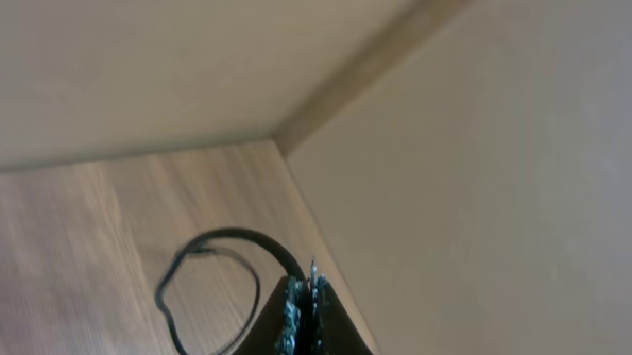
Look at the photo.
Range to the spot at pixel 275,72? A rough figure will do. roughly 24 in
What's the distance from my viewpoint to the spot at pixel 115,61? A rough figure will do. roughly 16 in
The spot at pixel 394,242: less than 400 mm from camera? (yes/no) no
